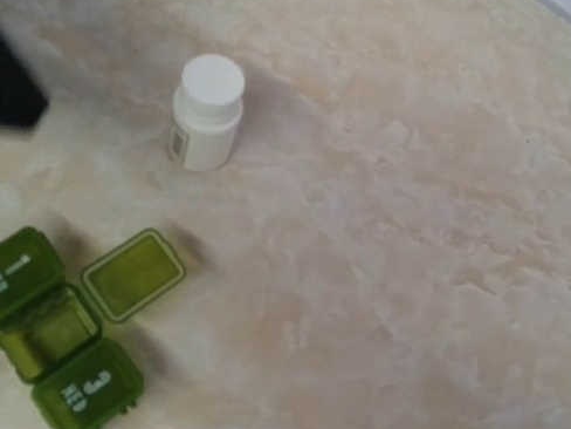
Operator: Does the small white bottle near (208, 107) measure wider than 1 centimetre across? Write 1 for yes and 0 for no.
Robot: 1
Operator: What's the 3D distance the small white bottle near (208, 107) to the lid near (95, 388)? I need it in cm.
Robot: 13
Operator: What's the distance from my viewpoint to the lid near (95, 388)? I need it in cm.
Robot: 22
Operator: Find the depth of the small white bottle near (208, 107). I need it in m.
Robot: 0.25
